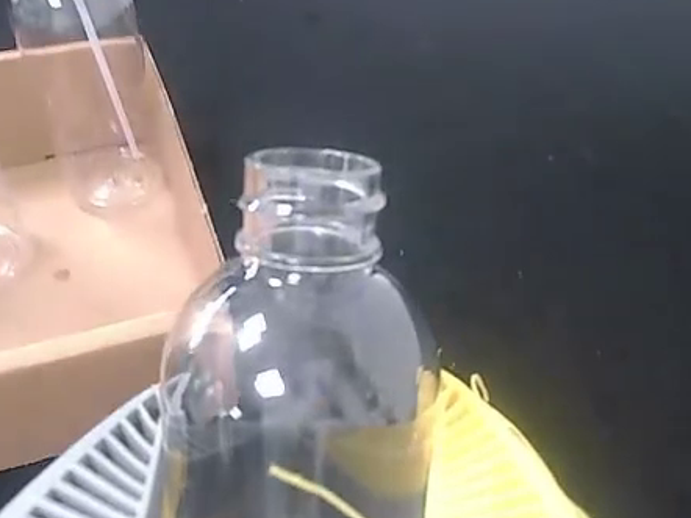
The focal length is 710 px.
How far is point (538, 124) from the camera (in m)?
0.355
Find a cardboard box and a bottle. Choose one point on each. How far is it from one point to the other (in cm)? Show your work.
Cardboard box: pixel (33, 360), depth ≈ 18.4 cm
Bottle: pixel (78, 41), depth ≈ 23.7 cm
Gap across the image ≈ 10.0 cm
Depth gap = 23.7 - 18.4 = 5.3 cm
Total distance = √(gap across the image² + depth gap²) = √(10.0² + 5.3²) = 11.3 cm
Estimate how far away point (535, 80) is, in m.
0.380
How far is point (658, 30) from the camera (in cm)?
41.6
